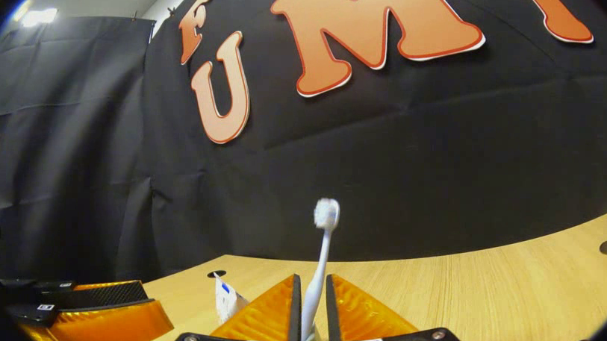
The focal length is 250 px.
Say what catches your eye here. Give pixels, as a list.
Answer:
- toothpaste tube (225, 298)
- toothbrush (322, 251)

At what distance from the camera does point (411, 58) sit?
12.54 inches

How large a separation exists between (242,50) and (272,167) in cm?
34.7

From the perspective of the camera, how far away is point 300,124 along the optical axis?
46.6 centimetres

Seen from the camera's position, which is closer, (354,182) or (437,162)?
(437,162)

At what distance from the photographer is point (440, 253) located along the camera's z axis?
367 millimetres

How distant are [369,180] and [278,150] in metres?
0.207

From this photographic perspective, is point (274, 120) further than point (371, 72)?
Yes

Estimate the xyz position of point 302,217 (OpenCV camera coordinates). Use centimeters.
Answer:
(-0.2, 11.6, 51.3)

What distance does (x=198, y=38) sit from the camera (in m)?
0.645

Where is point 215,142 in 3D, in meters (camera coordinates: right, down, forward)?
(-0.244, -0.090, 0.627)

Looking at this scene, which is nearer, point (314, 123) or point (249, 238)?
point (314, 123)

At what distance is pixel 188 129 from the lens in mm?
697

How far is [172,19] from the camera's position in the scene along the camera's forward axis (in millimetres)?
753

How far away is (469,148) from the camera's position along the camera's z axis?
1.007 feet

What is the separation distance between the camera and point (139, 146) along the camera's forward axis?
805 mm

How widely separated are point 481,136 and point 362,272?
0.348 metres

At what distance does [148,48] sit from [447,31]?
1.207 meters
